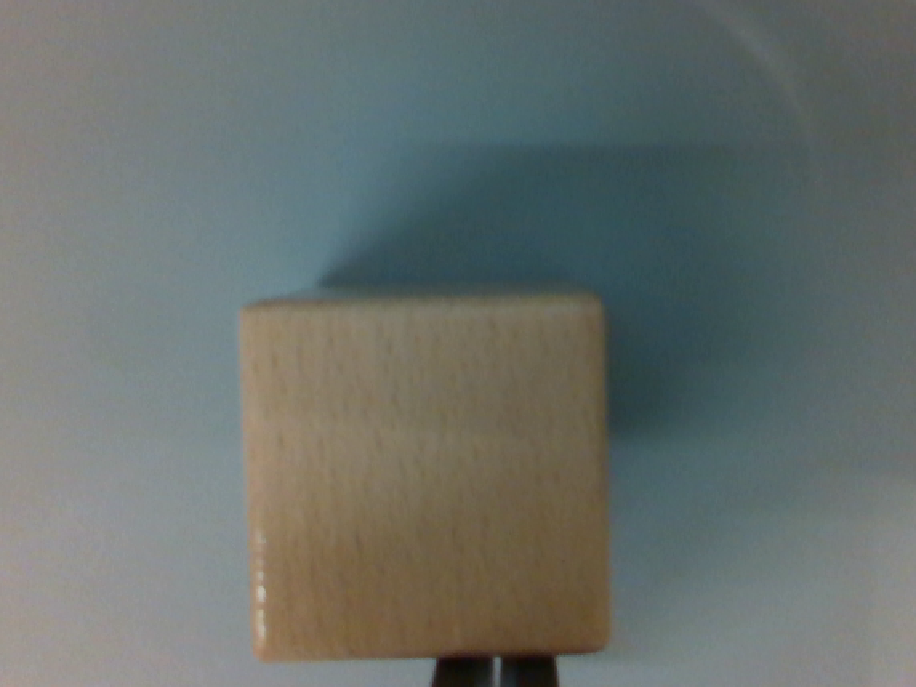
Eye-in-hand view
the wooden cube at (426, 429) how wide
Report lengths in centimetres. Number only. 4.2
Tell me the distance from the viewpoint to the wooden cube at (426, 429). Report lengths in centimetres. Number only. 11.5
